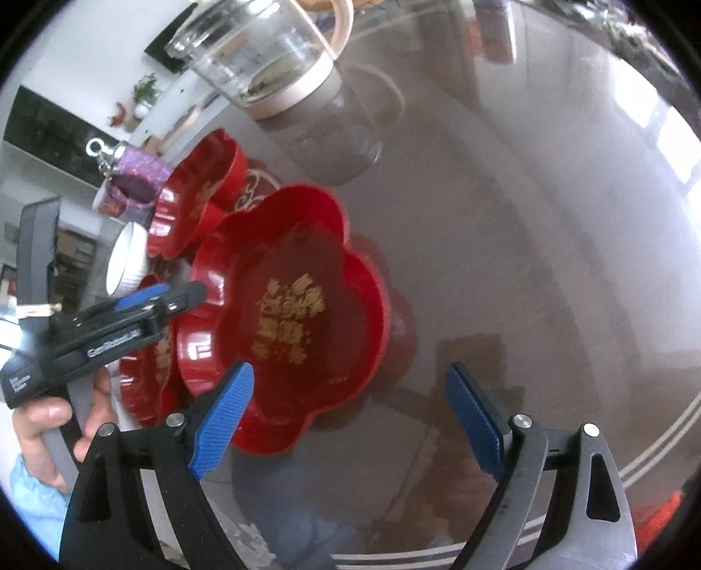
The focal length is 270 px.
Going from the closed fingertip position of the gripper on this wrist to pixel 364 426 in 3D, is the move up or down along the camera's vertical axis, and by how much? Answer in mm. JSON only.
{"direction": "down", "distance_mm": 50}

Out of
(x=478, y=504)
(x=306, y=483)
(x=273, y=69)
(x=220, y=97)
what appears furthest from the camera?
(x=220, y=97)

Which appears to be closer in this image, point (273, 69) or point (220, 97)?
point (273, 69)

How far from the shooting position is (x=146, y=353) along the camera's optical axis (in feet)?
0.927

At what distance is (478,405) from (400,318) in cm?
8.9

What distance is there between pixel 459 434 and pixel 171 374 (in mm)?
234

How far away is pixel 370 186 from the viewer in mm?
196

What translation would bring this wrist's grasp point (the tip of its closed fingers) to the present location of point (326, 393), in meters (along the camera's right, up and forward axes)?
(-0.014, -0.029, 0.032)

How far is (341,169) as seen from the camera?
0.214 m

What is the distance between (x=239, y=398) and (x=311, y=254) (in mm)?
121

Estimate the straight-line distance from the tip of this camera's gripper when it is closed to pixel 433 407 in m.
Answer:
0.060

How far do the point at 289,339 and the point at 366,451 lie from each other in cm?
9.4

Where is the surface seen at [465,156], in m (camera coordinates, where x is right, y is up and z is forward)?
(0.088, 0.098, 0.167)

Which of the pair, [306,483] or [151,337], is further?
[306,483]

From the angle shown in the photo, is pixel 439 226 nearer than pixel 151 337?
No

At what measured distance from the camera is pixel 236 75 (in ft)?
0.735

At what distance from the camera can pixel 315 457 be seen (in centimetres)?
16.4

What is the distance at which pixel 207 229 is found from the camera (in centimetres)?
23.7

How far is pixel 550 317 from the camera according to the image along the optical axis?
12.3 cm

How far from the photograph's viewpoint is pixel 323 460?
0.161m

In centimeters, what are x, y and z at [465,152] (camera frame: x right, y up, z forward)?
(8.8, 10.2, 16.8)

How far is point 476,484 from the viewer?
116 mm

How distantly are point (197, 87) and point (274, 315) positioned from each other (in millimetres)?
2853

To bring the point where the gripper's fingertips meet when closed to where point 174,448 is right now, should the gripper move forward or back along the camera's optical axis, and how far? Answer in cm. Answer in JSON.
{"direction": "back", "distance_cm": 7.5}

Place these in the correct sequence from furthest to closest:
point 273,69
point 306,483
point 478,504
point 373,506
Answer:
point 273,69 > point 306,483 > point 373,506 > point 478,504

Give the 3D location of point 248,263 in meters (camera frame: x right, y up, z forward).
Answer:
(-0.084, 0.023, 0.218)

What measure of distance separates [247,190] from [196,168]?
122 millimetres
